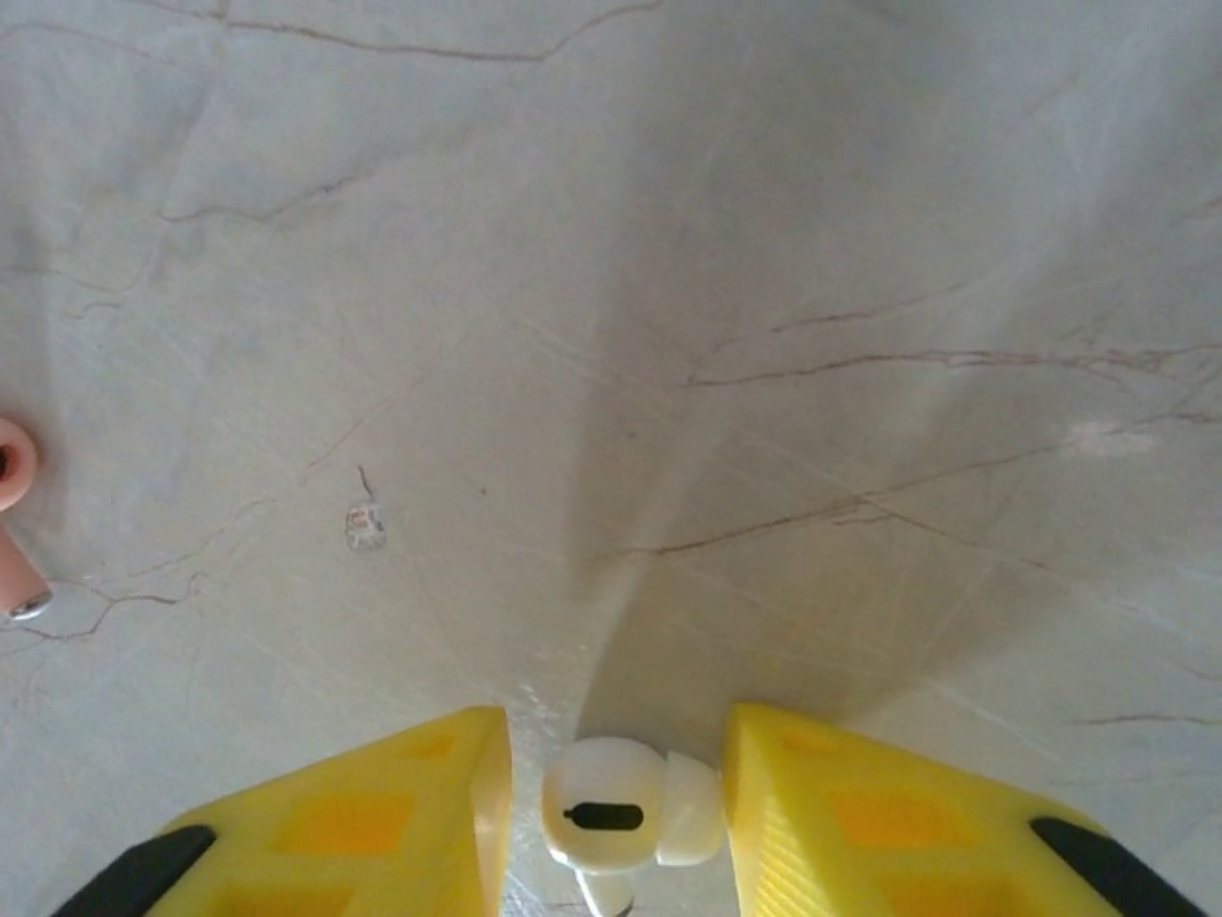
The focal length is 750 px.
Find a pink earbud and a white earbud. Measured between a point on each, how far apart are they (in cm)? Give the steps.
Pink earbud: at (31, 602), depth ≈ 10.3 cm
White earbud: at (625, 807), depth ≈ 8.9 cm
Gap across the image ≈ 8.5 cm
Depth gap = 10.3 - 8.9 = 1.4 cm
Distance = √(gap across the image² + depth gap²) = √(8.5² + 1.4²) = 8.6 cm
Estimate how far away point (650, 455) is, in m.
0.08
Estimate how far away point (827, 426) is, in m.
0.07
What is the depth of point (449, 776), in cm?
7.2
